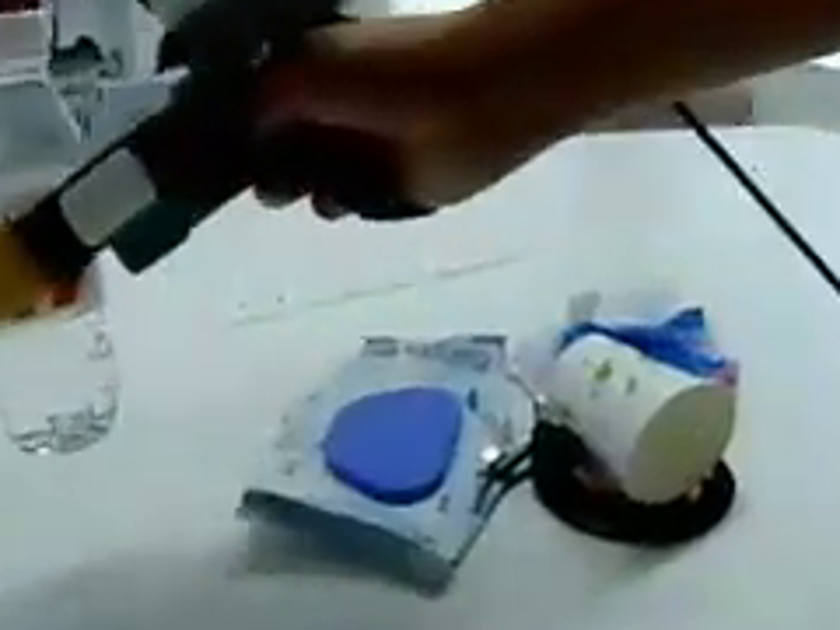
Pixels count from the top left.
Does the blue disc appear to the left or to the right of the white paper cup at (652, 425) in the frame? Left.
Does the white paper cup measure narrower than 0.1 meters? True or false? True.
